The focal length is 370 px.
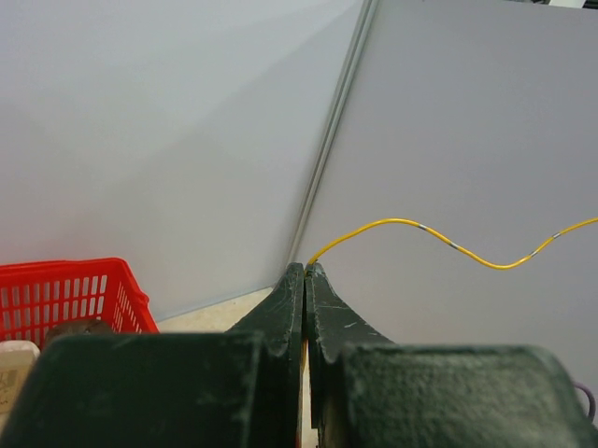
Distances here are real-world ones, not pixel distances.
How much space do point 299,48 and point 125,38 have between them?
0.40 meters

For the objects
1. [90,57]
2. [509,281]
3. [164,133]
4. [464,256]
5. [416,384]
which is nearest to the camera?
[416,384]

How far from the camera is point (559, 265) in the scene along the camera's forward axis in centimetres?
73.8

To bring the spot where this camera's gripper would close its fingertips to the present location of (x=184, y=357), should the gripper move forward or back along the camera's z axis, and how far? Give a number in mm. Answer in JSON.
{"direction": "back", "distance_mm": 116}

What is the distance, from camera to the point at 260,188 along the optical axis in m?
1.00

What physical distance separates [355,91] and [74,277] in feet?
2.69

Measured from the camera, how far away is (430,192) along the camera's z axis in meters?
0.90

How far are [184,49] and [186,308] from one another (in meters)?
0.66

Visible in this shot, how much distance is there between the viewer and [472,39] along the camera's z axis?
2.625 ft

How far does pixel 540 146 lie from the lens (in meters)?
0.73

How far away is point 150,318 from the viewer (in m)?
0.63

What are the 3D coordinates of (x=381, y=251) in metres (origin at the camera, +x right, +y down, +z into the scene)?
(0.217, 0.075, 1.016)

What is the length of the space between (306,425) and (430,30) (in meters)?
0.97

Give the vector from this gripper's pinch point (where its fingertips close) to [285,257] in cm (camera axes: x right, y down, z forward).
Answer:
(-6.3, 9.1, 108.6)

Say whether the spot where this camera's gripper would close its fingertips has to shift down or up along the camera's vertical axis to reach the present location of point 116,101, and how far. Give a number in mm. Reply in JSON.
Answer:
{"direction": "up", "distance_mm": 238}

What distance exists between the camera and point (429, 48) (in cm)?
86.6

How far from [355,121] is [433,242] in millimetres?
394

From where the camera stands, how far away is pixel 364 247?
3.450 feet

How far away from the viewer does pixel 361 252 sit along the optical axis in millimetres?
1061

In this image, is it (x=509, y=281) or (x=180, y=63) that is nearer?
(x=180, y=63)

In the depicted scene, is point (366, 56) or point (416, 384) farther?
point (366, 56)

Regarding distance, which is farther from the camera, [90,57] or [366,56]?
[366,56]

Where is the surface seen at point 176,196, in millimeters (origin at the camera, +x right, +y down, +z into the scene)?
(-288, -64, 822)

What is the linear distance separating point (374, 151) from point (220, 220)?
17.78 inches

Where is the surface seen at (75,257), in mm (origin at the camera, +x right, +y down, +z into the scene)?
(-457, 65, 723)

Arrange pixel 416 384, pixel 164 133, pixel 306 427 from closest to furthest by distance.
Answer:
pixel 416 384
pixel 306 427
pixel 164 133

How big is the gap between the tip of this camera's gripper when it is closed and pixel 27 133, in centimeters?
63.4
